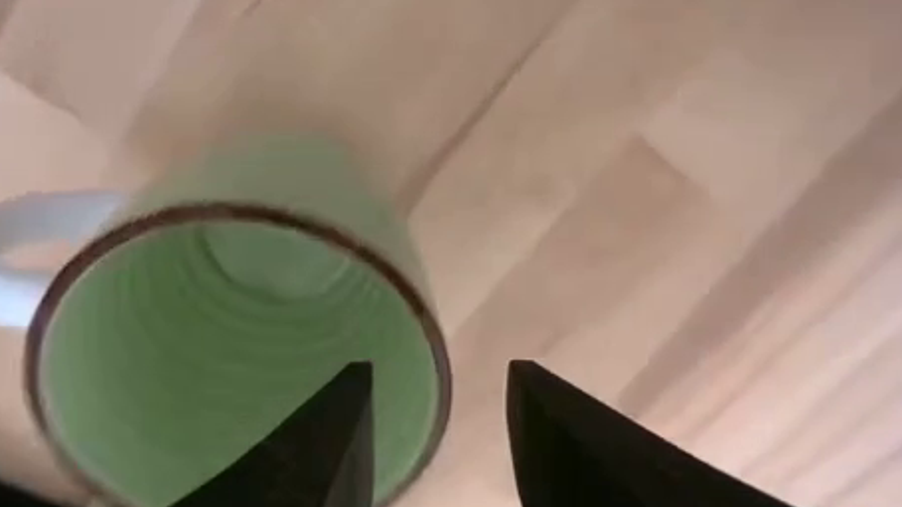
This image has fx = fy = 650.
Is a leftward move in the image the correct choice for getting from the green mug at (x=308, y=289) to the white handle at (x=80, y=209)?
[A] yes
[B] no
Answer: A
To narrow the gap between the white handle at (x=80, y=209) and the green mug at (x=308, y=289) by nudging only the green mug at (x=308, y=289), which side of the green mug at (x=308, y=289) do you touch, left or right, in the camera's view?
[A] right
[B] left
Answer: A
